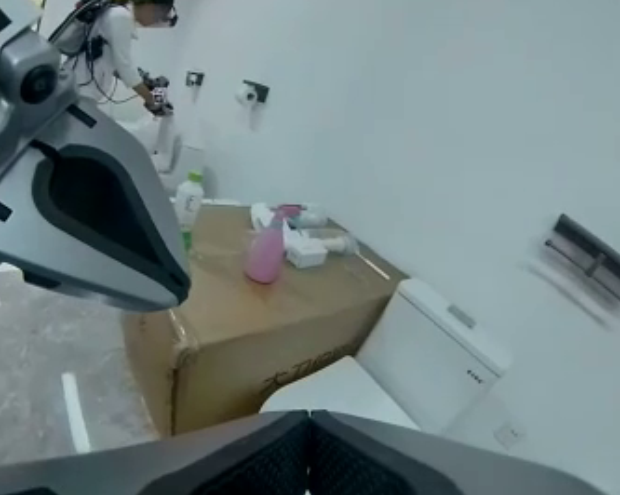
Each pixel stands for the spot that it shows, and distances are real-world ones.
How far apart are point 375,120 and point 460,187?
17.83 inches

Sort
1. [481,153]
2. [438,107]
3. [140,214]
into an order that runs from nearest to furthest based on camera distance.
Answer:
[140,214] < [481,153] < [438,107]

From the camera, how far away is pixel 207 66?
2211mm

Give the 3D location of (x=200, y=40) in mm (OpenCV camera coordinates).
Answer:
(-1063, -2055, 2369)

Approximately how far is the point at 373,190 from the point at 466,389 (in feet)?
2.592

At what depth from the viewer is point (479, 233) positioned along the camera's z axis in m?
0.825

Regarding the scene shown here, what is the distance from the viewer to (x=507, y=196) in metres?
0.759

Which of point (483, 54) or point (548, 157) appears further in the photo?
point (483, 54)

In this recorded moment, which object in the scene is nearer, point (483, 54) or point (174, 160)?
point (483, 54)

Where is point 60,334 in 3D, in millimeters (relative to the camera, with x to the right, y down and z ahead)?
(-1066, 344, 931)

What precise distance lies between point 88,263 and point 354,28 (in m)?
1.479

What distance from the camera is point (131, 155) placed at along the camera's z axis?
0.433 feet

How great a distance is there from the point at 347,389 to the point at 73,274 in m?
0.784

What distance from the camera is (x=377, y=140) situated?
109.3 cm

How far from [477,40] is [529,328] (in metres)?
0.963

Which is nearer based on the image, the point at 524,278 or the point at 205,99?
the point at 524,278

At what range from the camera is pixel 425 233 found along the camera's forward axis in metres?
0.963

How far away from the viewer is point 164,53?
275.5 centimetres

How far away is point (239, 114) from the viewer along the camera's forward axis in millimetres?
1834

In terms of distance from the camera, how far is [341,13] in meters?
1.176

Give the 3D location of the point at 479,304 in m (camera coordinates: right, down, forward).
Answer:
(0.554, 0.177, 0.824)

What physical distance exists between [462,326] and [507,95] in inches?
28.59

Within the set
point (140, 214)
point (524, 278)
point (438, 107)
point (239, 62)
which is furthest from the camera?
point (239, 62)
